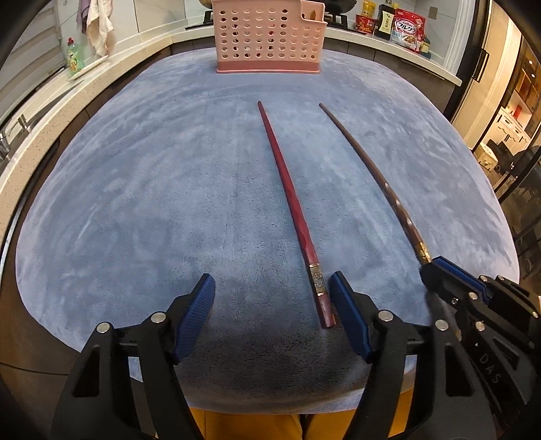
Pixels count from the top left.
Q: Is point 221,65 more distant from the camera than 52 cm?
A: No.
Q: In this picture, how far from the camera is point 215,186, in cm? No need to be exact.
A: 16
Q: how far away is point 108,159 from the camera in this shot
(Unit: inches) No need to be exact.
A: 7
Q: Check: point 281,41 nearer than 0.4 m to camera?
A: Yes.
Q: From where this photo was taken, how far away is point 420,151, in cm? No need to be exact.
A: 20
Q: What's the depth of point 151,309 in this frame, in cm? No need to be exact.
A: 11
